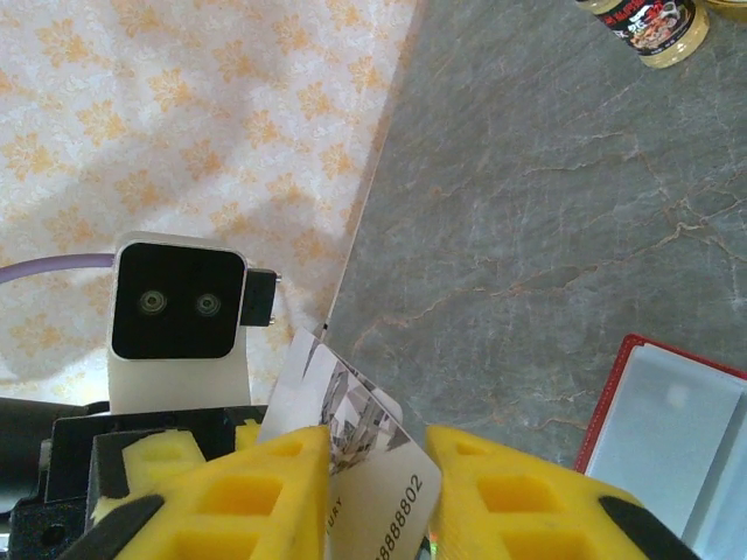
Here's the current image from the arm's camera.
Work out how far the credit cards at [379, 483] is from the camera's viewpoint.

8.1 centimetres, roughly.

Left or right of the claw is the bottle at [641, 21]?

Right, I think.

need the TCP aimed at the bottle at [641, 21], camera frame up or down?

The gripper should go up.

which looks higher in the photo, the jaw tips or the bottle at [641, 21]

The bottle at [641, 21] is higher in the photo.

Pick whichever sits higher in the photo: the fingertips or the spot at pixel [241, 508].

In the photo, the fingertips appear higher than the spot at pixel [241, 508].

